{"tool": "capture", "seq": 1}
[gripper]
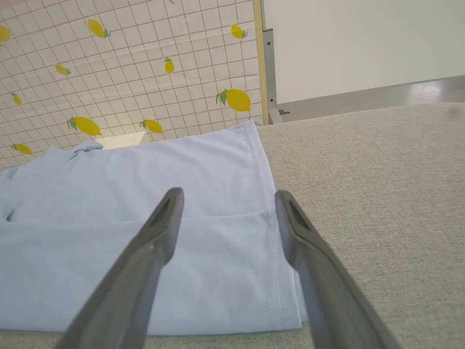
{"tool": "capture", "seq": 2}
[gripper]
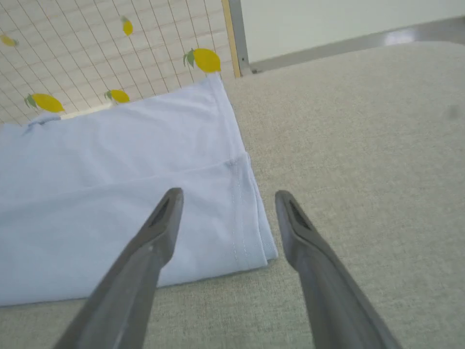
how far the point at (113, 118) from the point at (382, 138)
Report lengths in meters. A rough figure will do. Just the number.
0.33
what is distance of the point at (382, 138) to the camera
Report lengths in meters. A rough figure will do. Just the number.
0.22
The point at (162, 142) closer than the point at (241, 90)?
yes
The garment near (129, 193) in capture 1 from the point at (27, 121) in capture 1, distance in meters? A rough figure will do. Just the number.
0.93
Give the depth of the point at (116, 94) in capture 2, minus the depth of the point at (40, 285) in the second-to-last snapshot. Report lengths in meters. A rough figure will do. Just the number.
0.63
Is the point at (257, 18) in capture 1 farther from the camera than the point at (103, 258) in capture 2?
yes
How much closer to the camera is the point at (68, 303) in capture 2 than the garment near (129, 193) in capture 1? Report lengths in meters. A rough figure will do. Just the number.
0.13
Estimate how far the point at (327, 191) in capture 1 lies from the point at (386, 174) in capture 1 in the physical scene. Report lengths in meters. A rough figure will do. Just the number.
0.07
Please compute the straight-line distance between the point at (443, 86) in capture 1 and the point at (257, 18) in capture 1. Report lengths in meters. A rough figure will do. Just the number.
0.86
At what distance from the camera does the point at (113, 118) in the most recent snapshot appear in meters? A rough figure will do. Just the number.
0.33
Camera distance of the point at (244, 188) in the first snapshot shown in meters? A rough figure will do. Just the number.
0.27
